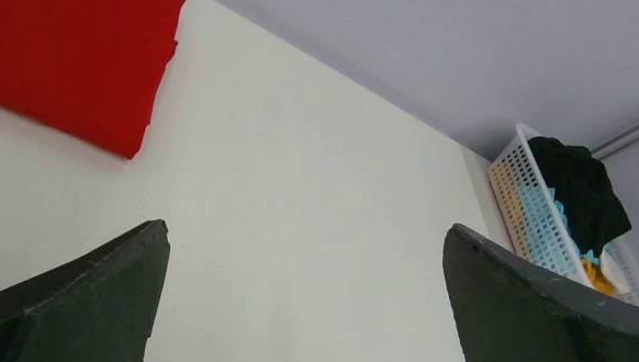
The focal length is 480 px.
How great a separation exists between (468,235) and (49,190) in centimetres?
33.9

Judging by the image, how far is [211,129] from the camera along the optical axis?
1.654ft

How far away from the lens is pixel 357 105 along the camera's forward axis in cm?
73.2

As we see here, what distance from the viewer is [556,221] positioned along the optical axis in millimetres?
743

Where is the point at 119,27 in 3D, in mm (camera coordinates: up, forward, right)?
(148, 445, -193)

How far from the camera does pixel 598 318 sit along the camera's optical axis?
0.253 feet

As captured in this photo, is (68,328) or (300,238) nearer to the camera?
(68,328)

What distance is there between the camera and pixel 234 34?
625 millimetres

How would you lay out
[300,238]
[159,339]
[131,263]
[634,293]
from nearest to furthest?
[131,263]
[159,339]
[300,238]
[634,293]

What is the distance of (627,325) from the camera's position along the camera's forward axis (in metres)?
0.073

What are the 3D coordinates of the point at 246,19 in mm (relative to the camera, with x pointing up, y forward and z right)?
(229, 664, -104)

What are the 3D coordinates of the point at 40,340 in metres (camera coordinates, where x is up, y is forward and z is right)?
(-0.027, 0.077, -0.047)

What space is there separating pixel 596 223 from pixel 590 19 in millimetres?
325

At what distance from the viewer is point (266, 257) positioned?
461 mm

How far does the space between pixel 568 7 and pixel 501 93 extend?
0.180m

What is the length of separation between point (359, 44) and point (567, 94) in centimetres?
40.8

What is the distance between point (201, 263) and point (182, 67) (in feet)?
0.779

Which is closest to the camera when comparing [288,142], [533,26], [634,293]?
[288,142]

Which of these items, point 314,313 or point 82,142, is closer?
point 82,142

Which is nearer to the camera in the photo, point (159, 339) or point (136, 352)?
point (136, 352)

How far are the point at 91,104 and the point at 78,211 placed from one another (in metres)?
0.094

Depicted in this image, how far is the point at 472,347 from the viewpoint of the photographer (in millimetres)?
123

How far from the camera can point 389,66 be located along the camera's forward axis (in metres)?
0.783
